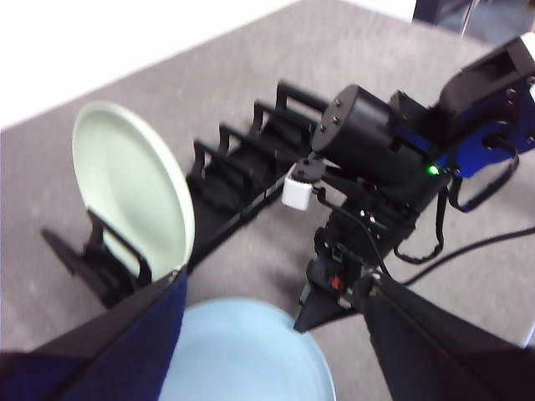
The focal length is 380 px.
fingertip offset to the blue plate @ 240,351:
Left: 0.035 metres / down: 0.216 metres / forward: 0.204 metres.
approach-axis distance from the gripper tips to the green plate @ 132,184:
0.294 metres.
end effector lateral offset to the green plate @ 132,184:
Left: 0.160 metres.
